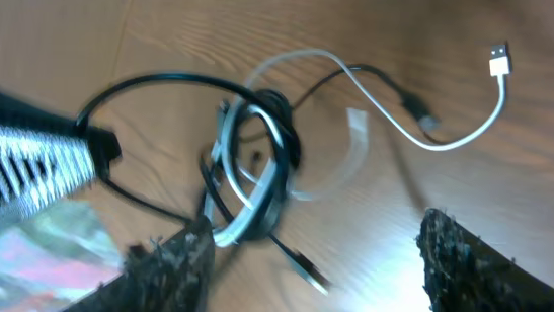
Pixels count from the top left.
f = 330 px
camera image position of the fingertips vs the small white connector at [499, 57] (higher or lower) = Lower.
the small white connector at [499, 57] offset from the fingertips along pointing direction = 205 mm.
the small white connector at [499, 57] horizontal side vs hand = Right.
